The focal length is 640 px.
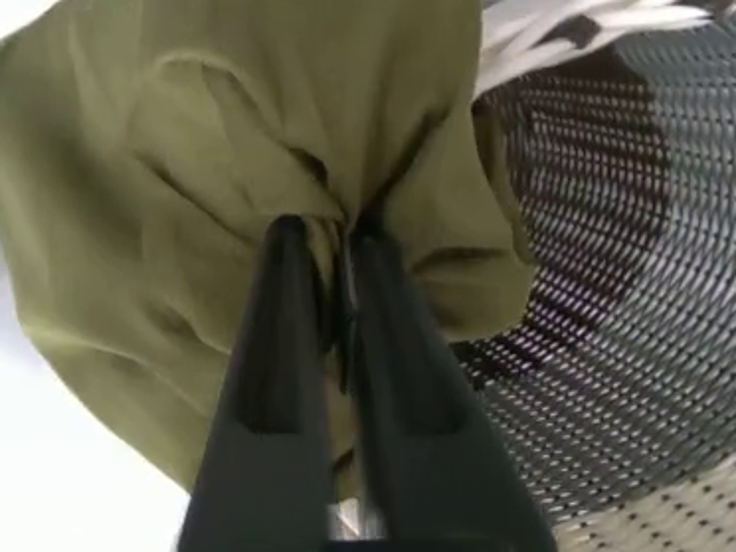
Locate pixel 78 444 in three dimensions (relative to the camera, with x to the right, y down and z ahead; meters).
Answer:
(-0.273, 0.159, 0.572)

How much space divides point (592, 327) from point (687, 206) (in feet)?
0.412

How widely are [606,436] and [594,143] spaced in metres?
0.248

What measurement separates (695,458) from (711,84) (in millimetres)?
251

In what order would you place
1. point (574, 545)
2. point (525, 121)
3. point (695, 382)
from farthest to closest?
point (525, 121) → point (695, 382) → point (574, 545)

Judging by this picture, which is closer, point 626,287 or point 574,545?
point 574,545

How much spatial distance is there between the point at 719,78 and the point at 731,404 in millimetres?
232

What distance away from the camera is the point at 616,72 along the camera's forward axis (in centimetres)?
50.9

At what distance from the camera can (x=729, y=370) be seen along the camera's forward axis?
526 millimetres

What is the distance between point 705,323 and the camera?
55.4 centimetres

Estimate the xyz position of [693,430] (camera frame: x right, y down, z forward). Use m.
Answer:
(0.226, 0.108, 0.491)

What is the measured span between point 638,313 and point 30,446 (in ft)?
1.814

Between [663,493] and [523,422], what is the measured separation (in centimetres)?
11.4

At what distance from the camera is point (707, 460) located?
0.467 m

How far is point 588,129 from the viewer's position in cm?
58.3

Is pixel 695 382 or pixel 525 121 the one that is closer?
pixel 695 382

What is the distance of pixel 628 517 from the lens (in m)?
0.426

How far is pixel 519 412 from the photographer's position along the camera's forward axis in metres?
0.547

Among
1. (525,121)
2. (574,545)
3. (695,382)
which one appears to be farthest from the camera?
(525,121)

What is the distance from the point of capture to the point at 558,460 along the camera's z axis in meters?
0.485

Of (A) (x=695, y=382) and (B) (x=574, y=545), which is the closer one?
(B) (x=574, y=545)

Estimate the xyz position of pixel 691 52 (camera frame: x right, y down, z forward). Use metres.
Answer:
(0.204, -0.144, 0.436)

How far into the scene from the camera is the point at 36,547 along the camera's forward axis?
1.930 feet
